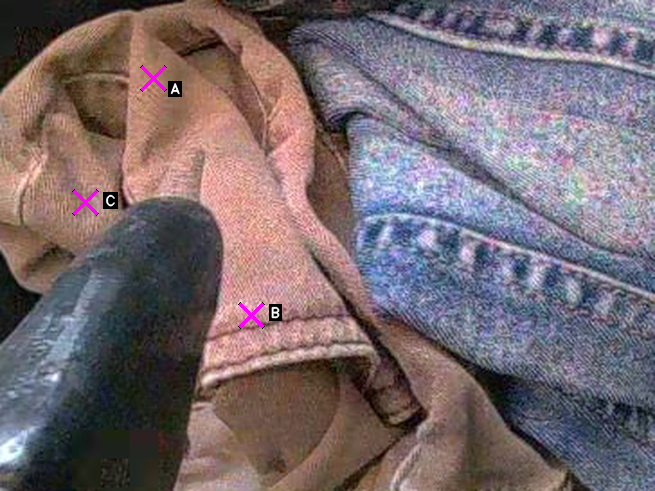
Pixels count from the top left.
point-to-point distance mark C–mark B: 1.8in
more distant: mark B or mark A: mark A
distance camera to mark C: 6.2in
